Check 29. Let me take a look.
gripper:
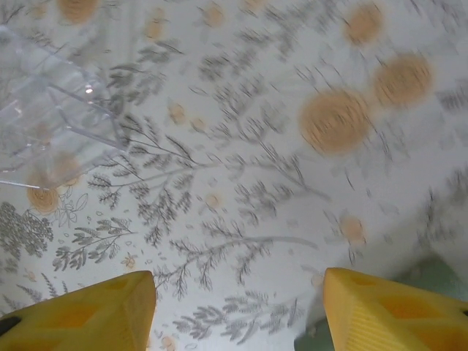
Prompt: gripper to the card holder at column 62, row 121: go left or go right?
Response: Going by the photo, left.

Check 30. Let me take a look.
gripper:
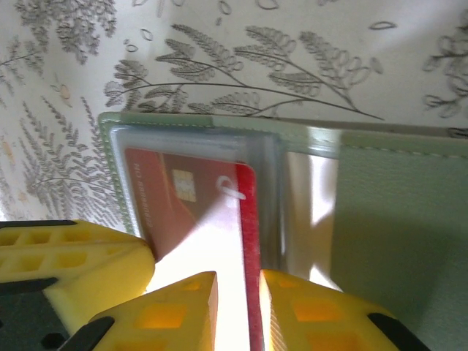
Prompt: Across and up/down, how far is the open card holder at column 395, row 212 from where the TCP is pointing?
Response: The offset is 4 cm right and 3 cm up.

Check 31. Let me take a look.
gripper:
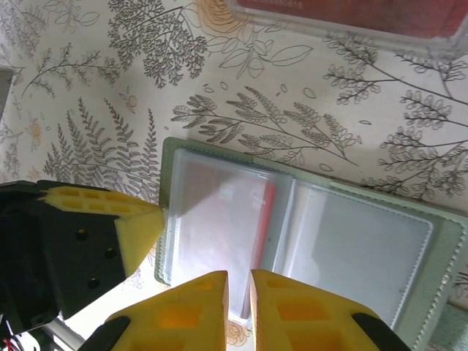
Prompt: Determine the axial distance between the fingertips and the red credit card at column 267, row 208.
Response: Approx. 6 cm.

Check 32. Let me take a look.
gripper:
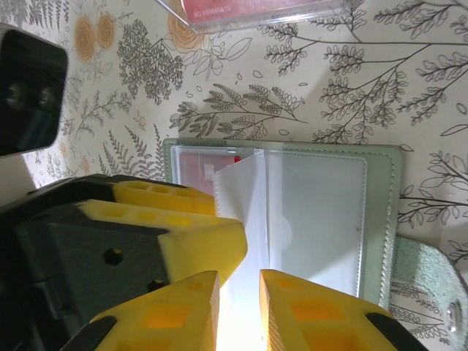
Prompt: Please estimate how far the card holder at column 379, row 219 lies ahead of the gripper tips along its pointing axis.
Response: 4 cm more.

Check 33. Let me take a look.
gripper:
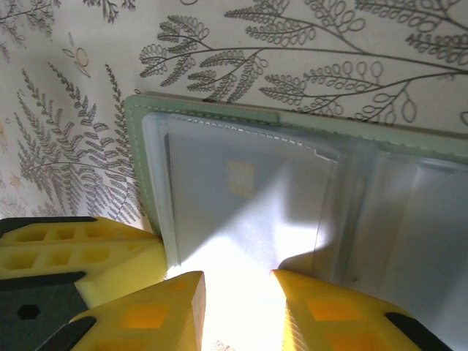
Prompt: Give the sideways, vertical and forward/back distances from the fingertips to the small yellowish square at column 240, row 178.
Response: To get to the small yellowish square at column 240, row 178: 0 cm right, 3 cm up and 1 cm forward.

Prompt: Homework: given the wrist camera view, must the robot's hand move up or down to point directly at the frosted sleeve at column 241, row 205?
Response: Up from the camera's view.

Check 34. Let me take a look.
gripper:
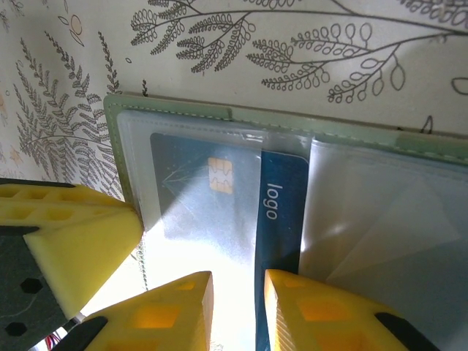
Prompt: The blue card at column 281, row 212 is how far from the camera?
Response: About 8 cm from the camera.

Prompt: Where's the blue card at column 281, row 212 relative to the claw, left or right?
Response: Should be right.

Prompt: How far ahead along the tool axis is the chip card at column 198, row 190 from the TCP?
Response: About 2 cm, forward only.

